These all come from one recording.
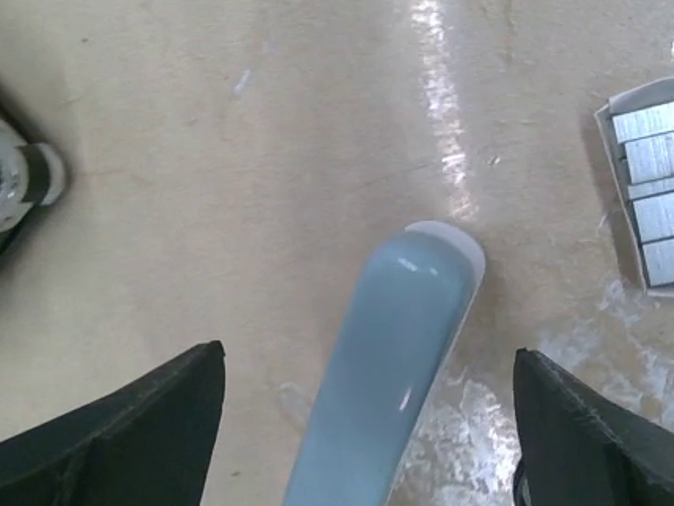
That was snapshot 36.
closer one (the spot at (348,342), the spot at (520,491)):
the spot at (348,342)
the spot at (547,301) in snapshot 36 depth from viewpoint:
7.4 inches
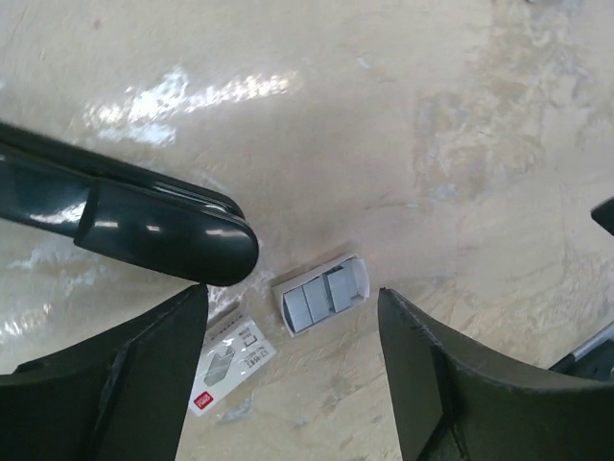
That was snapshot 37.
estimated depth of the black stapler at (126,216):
5.1 inches
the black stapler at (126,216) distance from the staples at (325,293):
5.1 inches
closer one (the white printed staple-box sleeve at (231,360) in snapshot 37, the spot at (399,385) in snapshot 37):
the spot at (399,385) in snapshot 37
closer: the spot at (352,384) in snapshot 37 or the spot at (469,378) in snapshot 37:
the spot at (469,378) in snapshot 37
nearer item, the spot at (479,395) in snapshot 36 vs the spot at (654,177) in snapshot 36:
the spot at (654,177) in snapshot 36
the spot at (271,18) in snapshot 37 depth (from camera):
7.7 inches
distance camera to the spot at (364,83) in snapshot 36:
7.8 inches
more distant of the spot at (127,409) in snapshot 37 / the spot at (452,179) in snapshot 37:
the spot at (452,179) in snapshot 37
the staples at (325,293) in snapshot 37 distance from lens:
9.0 inches
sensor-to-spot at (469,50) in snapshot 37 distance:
10.2 inches
